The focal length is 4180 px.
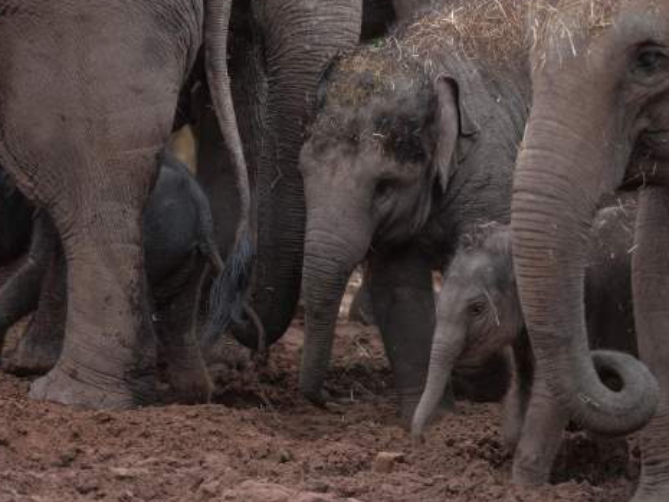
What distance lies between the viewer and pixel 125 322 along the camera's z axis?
1483cm

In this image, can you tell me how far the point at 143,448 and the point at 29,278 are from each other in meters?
3.48

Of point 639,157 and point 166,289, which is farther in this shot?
point 166,289

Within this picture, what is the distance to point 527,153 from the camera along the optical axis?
1079 centimetres

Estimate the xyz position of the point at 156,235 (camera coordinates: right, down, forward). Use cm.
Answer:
(-71, -6, 1673)

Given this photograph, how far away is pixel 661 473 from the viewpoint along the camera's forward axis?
40.8 ft

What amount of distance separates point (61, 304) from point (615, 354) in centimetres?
493

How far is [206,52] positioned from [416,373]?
145 centimetres

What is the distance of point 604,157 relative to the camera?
35.5ft

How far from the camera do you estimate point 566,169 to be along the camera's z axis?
1069cm

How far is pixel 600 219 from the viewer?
49.1 feet

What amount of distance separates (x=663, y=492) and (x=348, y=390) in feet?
17.8

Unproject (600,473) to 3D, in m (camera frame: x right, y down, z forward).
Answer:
(0.90, 0.75, 14.12)

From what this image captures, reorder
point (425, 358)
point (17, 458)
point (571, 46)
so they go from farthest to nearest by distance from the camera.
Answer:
point (425, 358) > point (17, 458) > point (571, 46)

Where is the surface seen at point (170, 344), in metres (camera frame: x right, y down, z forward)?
(-0.65, 0.37, 16.51)

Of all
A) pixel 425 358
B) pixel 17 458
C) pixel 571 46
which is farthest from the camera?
pixel 425 358

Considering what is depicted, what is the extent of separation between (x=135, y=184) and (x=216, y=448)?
5.30 feet

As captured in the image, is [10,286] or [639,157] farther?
[10,286]

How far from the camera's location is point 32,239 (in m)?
17.1

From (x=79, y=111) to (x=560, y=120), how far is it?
405cm

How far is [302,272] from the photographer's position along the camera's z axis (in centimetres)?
1547

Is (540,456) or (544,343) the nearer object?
(544,343)

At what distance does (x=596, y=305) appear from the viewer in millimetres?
14820
